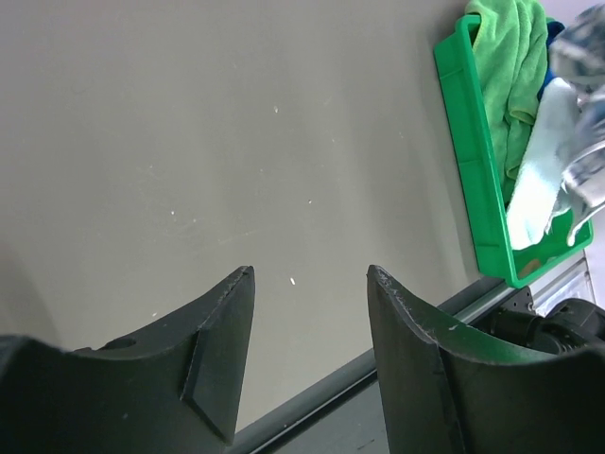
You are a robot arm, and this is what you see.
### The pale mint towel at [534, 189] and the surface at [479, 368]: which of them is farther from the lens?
That's the pale mint towel at [534, 189].

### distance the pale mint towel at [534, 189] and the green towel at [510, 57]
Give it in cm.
Straight line: 18.2 centimeters.

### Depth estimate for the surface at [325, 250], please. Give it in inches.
Close to 16.7 inches.

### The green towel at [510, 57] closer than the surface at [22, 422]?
no

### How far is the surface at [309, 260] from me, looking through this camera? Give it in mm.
Its depth is about 413 millimeters.

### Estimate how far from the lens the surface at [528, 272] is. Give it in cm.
The camera is 53.7 centimeters from the surface at [528, 272].

